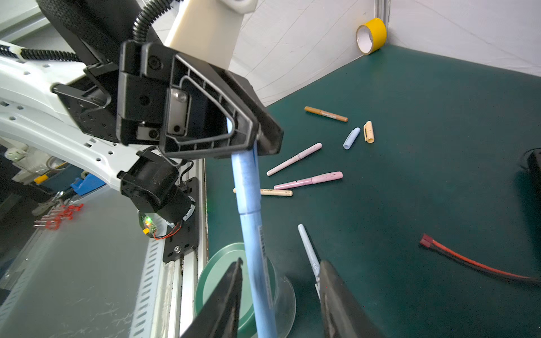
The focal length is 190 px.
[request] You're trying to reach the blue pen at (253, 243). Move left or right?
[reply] Left.
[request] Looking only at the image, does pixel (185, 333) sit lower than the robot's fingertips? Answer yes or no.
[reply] Yes.
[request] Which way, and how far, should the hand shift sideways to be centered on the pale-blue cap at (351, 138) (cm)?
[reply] 15.7 cm right.
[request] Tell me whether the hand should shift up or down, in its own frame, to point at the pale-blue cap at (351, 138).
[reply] Down.
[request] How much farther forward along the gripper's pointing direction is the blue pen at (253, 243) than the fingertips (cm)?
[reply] ~1.1 cm.
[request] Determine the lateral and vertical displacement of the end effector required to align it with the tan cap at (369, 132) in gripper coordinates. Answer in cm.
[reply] 19.2 cm right, then 4.1 cm down.
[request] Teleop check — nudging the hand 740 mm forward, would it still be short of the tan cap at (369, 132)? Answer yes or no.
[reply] No.
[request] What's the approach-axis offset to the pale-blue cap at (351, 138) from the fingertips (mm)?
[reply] ~328 mm.
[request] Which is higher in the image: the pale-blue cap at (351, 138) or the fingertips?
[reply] The pale-blue cap at (351, 138).
